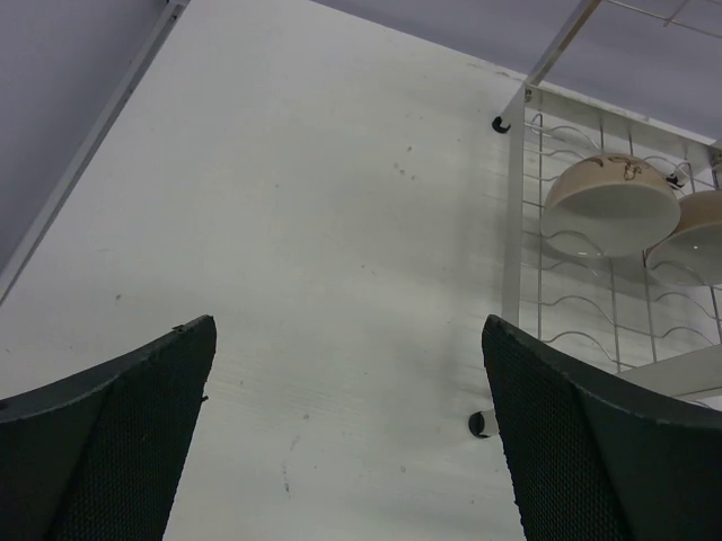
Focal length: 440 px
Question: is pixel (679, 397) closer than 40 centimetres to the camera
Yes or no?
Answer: Yes.

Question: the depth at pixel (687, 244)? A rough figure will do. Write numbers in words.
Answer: Forty-four centimetres.

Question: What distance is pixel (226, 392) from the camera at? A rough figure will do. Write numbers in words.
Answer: Thirty-six centimetres.

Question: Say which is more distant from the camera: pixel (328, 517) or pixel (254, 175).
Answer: Pixel (254, 175).

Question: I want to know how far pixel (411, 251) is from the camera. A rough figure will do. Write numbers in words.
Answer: Forty-six centimetres.

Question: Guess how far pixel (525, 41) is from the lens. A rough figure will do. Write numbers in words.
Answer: Sixty centimetres.

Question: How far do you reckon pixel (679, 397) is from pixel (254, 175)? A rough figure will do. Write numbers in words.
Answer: Forty centimetres.

